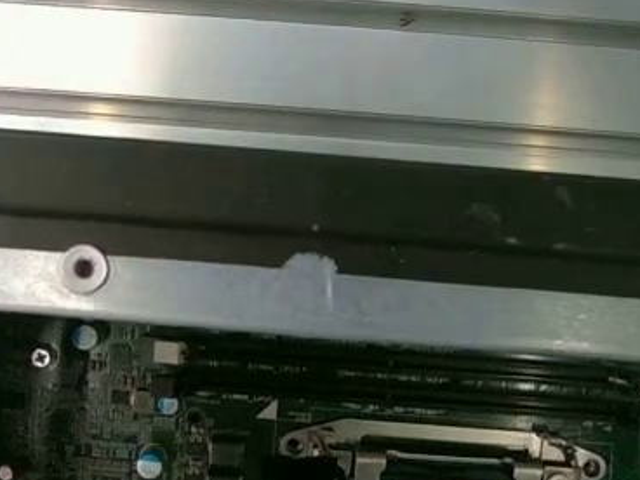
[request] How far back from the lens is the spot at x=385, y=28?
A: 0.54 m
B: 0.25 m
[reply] B: 0.25 m
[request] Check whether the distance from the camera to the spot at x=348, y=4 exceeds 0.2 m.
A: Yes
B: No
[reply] A: Yes
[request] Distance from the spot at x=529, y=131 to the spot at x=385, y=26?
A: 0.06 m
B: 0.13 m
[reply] A: 0.06 m
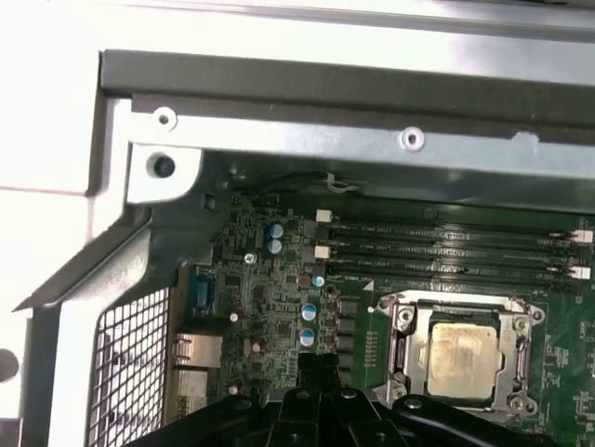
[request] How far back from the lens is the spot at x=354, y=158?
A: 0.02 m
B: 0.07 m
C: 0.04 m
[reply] B: 0.07 m
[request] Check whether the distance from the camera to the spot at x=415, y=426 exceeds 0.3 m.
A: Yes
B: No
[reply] B: No
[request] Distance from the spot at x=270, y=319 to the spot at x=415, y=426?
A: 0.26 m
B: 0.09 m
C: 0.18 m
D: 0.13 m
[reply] D: 0.13 m
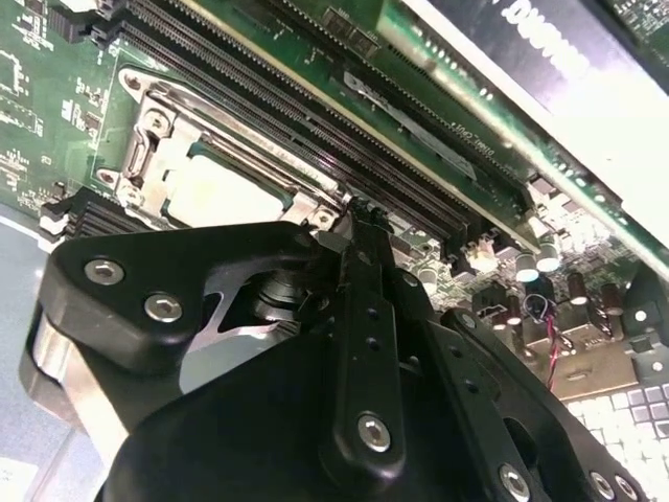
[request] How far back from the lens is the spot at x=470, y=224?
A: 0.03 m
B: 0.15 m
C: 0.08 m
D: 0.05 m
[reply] B: 0.15 m
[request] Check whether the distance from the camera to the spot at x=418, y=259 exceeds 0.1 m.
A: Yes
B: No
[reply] A: Yes
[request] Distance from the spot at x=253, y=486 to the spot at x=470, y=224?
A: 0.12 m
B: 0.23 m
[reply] A: 0.12 m
